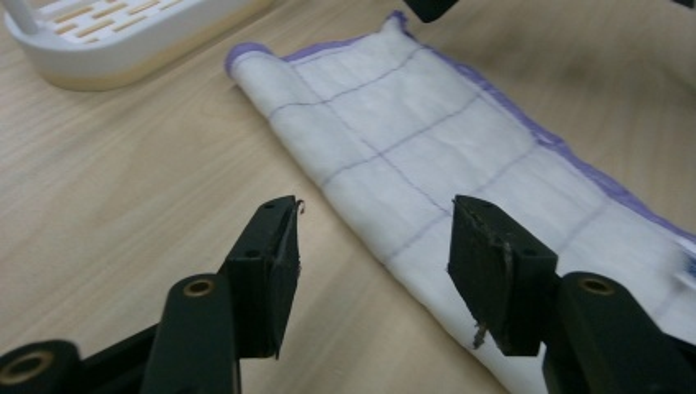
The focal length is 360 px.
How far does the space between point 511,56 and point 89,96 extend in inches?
10.73

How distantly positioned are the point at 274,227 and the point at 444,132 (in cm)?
15.0

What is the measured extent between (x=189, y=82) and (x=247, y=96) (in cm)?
3.3

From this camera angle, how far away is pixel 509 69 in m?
0.253

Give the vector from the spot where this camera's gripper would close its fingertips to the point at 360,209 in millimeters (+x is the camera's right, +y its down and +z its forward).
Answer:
(-4, -2, 53)

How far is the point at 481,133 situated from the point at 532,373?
0.135 meters

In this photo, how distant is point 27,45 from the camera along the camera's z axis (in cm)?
16.6

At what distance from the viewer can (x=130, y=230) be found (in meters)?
0.149

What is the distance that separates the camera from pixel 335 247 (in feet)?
0.520

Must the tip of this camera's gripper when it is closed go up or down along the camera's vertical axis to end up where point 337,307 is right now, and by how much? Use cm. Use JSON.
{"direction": "down", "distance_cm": 3.7}

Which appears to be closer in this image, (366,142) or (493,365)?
(493,365)

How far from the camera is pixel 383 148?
19.2 cm

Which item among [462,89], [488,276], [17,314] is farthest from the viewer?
[462,89]

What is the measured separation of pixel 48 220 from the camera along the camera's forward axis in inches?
5.73

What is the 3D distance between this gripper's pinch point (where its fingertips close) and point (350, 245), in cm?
4.9

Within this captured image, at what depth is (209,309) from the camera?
0.200 ft

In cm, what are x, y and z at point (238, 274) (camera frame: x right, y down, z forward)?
(-2.1, 1.5, 6.9)

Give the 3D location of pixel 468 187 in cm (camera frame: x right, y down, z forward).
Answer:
(6.3, -0.5, 18.6)

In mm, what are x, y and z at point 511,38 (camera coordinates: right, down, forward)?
(128, -124, 277)

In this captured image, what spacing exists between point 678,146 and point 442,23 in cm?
18.0

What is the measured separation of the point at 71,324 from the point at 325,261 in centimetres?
9.5

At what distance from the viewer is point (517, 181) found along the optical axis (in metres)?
0.194

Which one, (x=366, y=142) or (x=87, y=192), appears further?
(x=366, y=142)

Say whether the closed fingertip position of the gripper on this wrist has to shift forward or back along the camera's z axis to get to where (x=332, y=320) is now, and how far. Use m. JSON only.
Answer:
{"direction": "forward", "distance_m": 0.027}

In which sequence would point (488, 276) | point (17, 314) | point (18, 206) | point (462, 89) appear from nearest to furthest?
point (488, 276) → point (17, 314) → point (18, 206) → point (462, 89)

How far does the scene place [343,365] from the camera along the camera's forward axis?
0.132 m

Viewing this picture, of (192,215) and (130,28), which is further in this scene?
(130,28)
